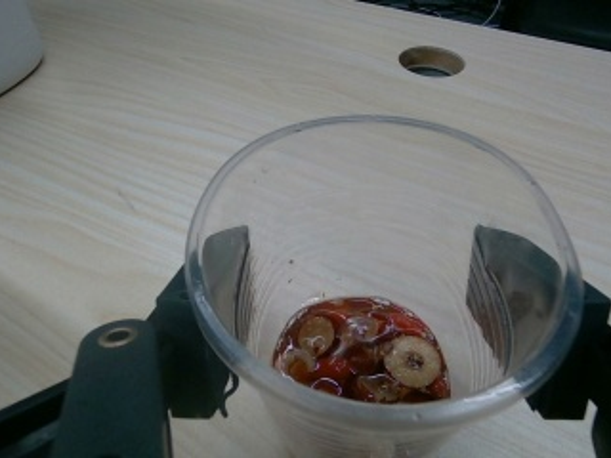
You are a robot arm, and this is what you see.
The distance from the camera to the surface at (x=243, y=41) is 13.4 inches.
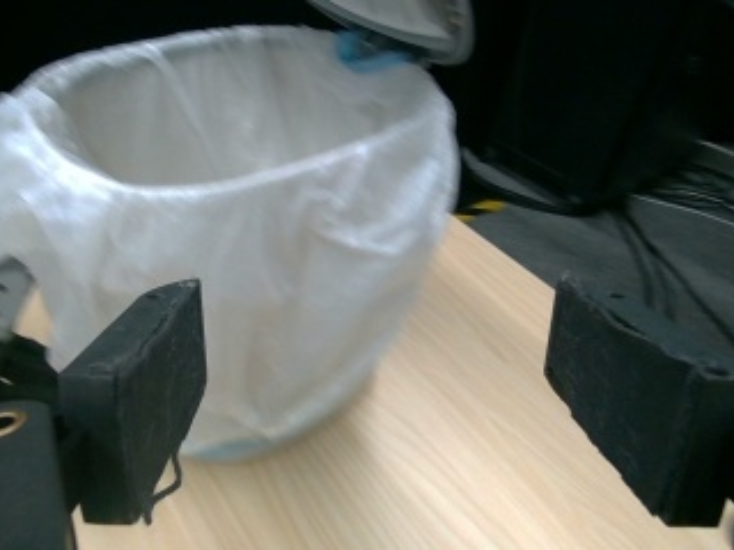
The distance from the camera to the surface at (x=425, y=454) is 14.9 inches.
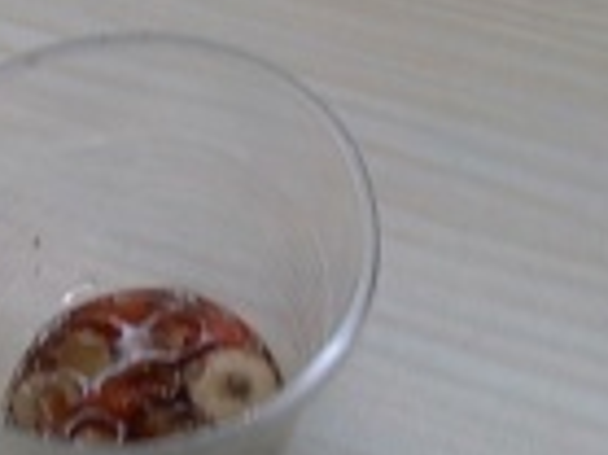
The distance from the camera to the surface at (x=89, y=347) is 7.2 inches.
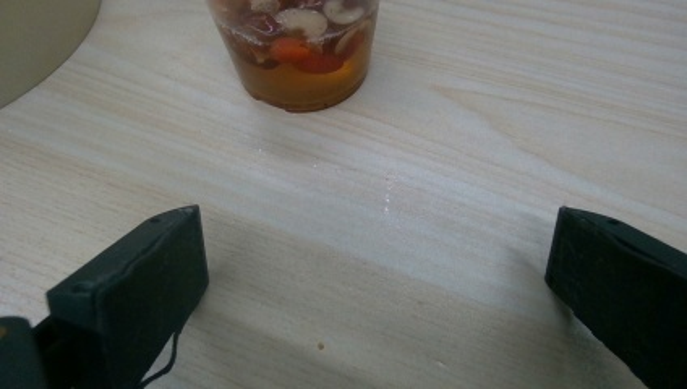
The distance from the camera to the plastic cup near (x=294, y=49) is 3.9 inches.
